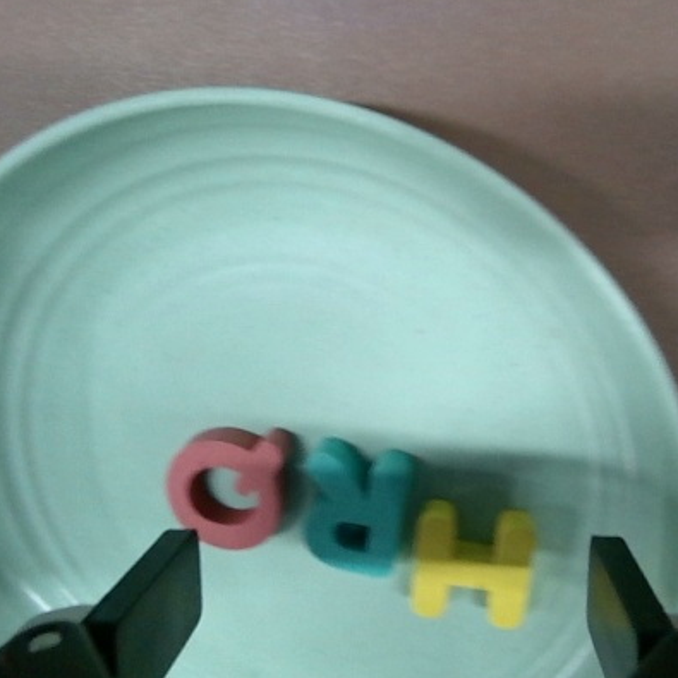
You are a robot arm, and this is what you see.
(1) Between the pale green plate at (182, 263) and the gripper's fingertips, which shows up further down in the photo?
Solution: The gripper's fingertips.
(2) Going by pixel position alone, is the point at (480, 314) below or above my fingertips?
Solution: Above.
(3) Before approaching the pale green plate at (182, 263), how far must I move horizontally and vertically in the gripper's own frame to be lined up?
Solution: 2.1 inches to the left, then 3.0 inches up.
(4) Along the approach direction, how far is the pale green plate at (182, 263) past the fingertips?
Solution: 0.3 inches.
